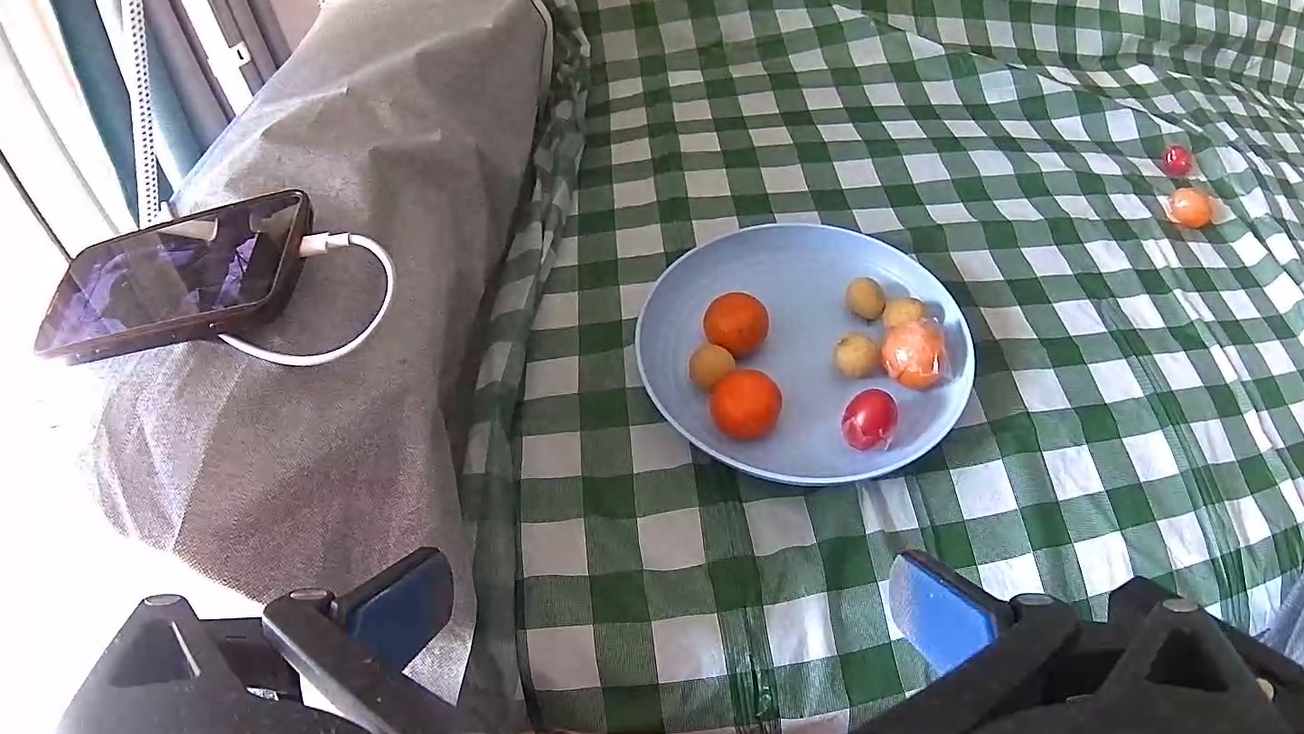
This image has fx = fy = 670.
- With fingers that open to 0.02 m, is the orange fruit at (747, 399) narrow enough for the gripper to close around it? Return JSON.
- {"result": false}
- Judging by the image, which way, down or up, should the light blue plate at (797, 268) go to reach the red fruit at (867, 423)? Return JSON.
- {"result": "down"}
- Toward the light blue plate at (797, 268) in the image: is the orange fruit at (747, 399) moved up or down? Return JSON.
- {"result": "up"}
